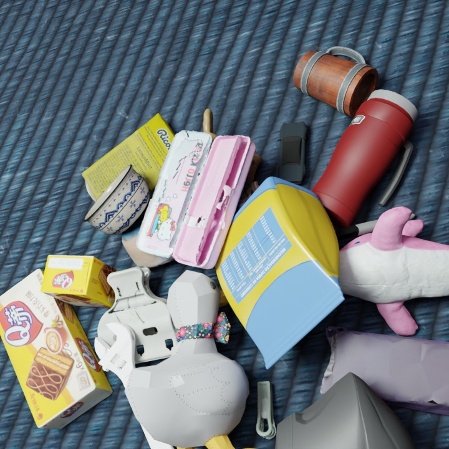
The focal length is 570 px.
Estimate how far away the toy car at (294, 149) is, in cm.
91.4
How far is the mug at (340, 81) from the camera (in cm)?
91.9
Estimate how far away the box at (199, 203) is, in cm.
84.4
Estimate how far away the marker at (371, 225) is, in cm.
81.4
